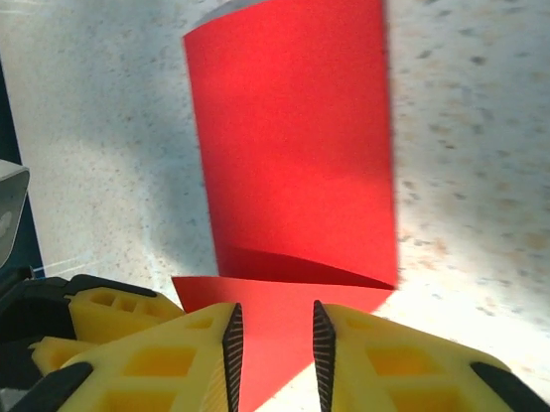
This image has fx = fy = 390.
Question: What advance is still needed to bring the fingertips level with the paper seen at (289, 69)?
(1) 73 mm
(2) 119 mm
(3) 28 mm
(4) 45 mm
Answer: 1

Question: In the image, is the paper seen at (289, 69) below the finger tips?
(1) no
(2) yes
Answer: 1

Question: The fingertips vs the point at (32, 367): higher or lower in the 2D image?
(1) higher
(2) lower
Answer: 1

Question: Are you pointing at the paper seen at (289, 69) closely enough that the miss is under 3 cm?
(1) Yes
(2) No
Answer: 2

